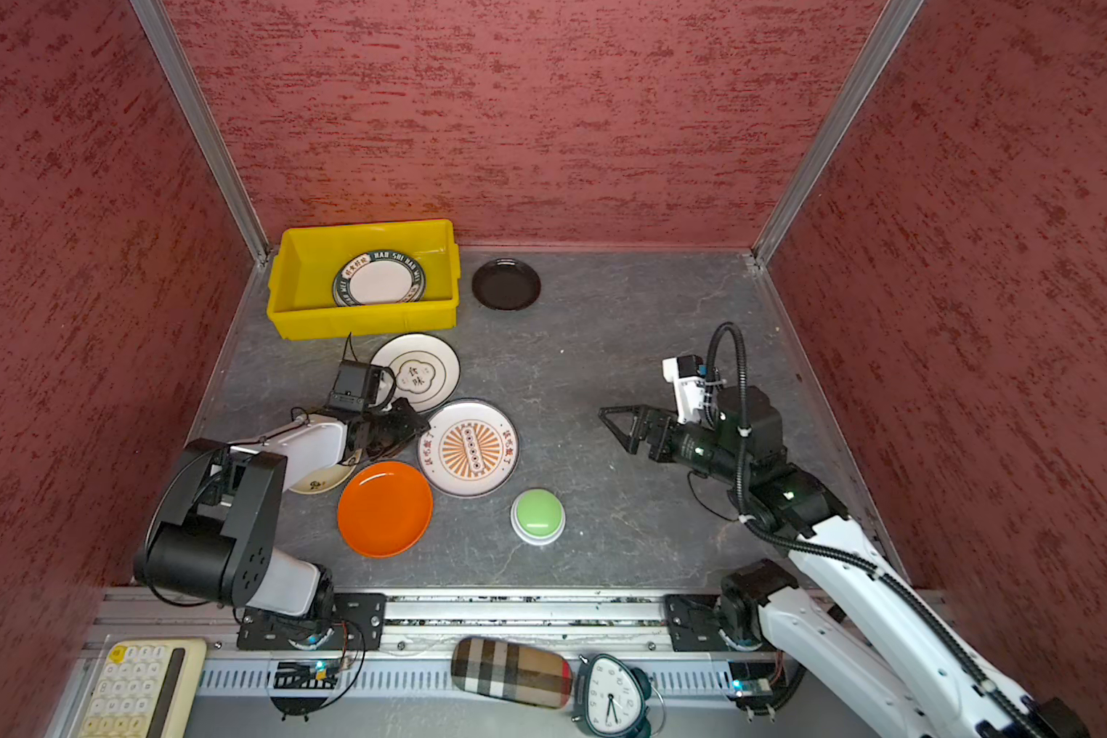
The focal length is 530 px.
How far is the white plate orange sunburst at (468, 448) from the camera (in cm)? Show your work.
True size: about 17.2 cm
Endpoints: (468, 399), (468, 496)
Size in pixels = 496 - 399 = 97 px
Distance from the camera = focal length * true size / size in pixels = 530 * 17.2 / 97 = 94.0 cm
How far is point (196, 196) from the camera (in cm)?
102.8
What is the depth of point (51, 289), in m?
0.676
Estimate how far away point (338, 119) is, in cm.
102.1
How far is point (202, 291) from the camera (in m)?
1.036
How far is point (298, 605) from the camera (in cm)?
62.0
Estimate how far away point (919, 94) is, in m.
0.843
